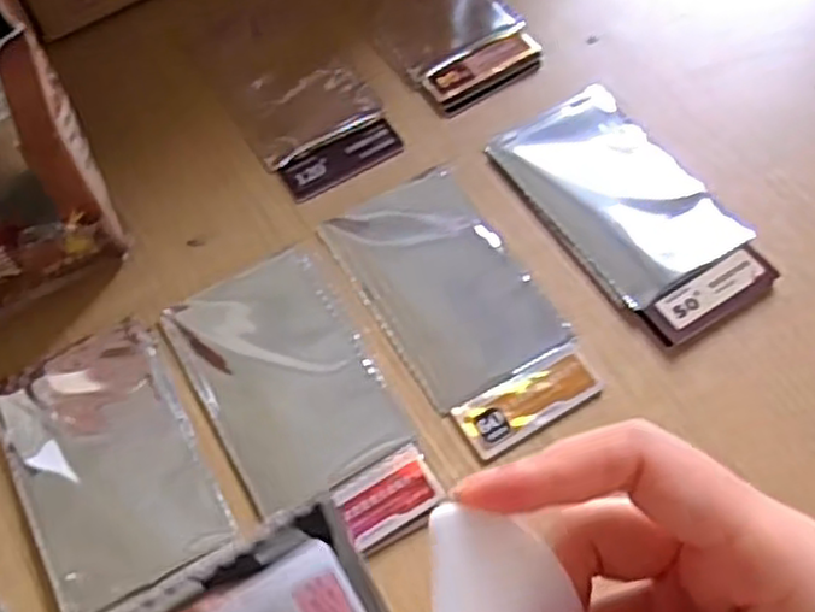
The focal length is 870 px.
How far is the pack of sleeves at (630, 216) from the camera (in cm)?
42.9
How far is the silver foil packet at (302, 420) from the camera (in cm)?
38.8
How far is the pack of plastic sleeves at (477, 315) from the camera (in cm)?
41.5
